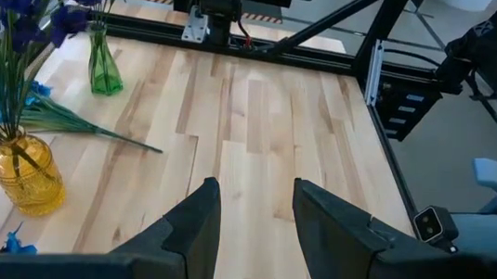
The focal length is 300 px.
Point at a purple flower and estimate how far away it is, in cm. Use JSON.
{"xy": [68, 20], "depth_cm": 24.4}
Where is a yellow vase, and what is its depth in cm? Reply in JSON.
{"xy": [22, 168], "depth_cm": 34.5}
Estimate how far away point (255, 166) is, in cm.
51.5
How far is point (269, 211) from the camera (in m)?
0.460
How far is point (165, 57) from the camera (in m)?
0.685
